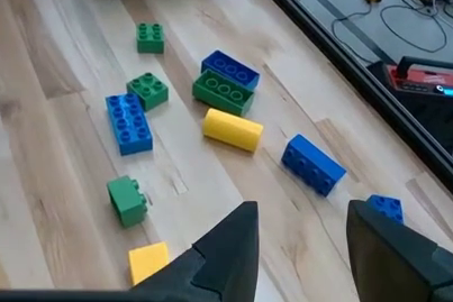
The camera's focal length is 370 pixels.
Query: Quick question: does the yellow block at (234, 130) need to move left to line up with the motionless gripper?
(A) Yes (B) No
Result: B
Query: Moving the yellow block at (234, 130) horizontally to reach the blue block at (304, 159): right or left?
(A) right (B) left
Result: A
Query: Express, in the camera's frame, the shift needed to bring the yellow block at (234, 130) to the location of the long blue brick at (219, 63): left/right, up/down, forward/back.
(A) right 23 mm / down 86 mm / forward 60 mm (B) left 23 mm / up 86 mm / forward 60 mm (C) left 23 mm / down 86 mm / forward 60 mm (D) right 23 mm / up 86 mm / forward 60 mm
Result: B
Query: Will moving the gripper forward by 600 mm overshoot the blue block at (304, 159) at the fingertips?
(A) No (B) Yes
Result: B
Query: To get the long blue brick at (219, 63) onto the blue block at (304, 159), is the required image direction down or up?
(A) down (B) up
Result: A
